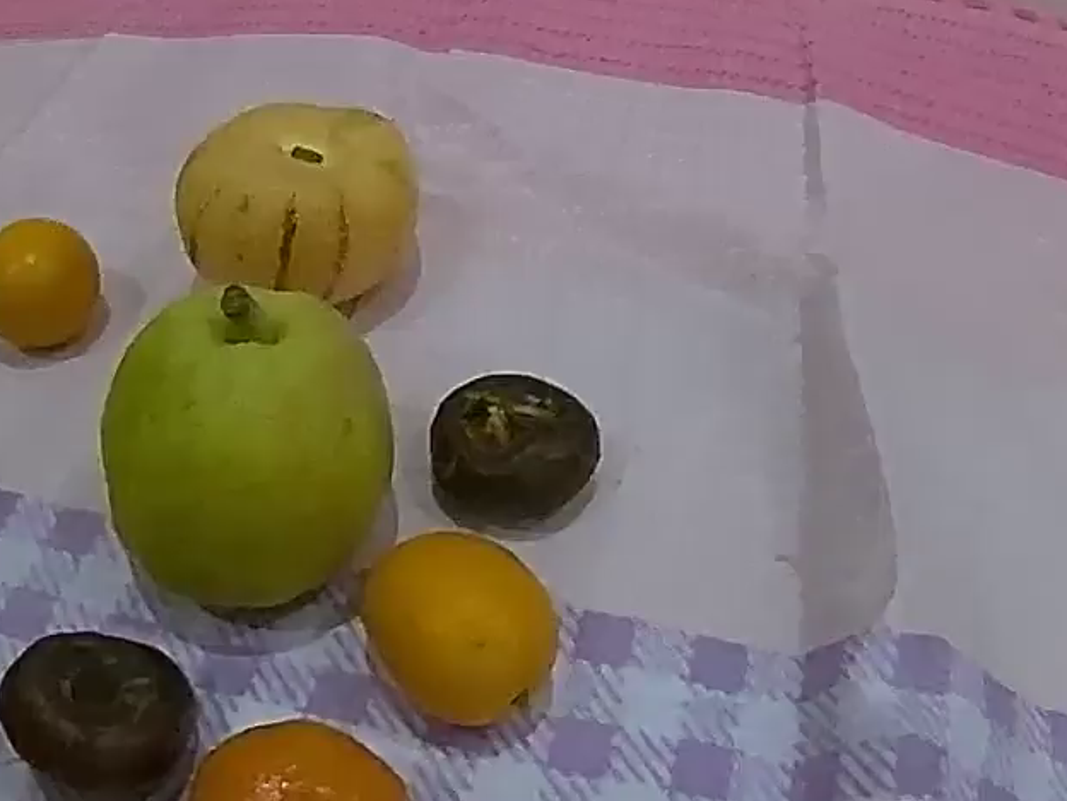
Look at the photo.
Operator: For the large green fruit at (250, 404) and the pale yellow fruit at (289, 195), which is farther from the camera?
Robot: the pale yellow fruit
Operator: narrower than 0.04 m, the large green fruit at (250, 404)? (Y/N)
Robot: N
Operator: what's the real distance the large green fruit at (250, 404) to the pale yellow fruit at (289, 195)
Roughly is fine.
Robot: approx. 9 cm
